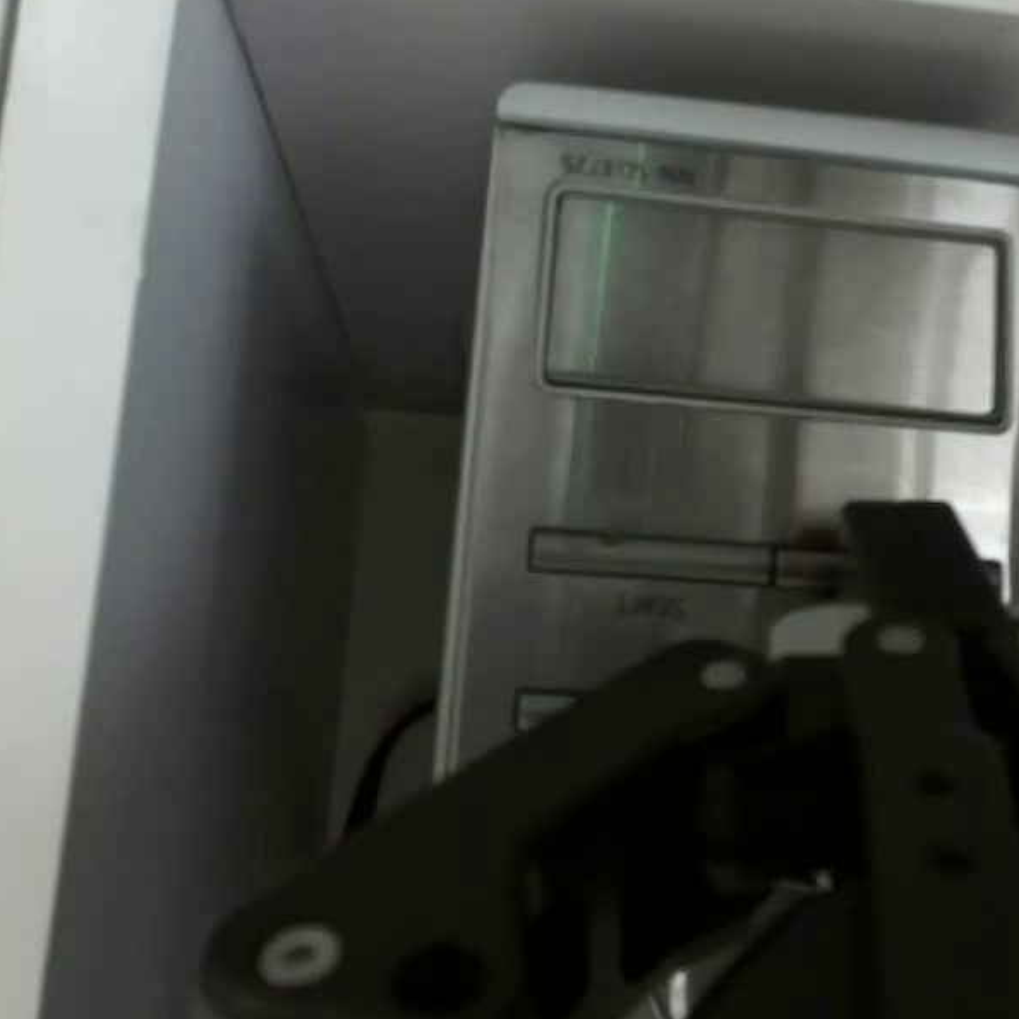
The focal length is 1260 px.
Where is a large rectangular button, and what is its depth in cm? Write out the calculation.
Location: (563, 551)
Opposite edges: (531, 549), (770, 566)
Apparent span = sqrt((770 - 531)^2 + (566 - 549)^2) = 240 px
Physical span ≈ 3.3 cm
Depth = focal length * physical span / apparent span = 1260 * 3.3 / 240 = 17.3 cm
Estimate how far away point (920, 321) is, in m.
0.18
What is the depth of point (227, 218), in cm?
21.0
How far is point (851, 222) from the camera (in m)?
0.18
